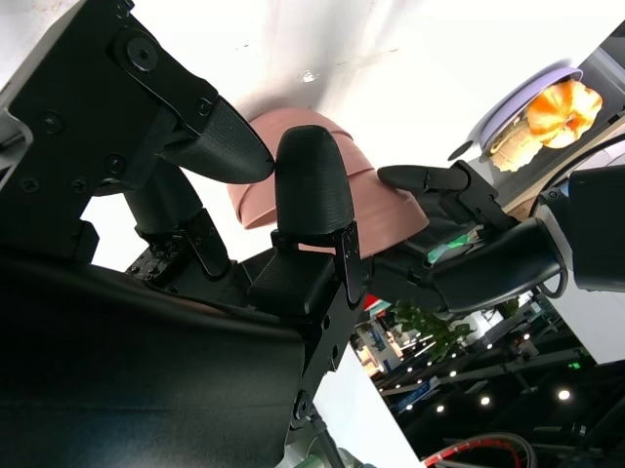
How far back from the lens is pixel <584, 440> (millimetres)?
Pixel <584, 440> sits about 3319 millimeters away.

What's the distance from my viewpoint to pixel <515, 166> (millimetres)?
701 millimeters.

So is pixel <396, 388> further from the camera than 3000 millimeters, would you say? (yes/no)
Yes

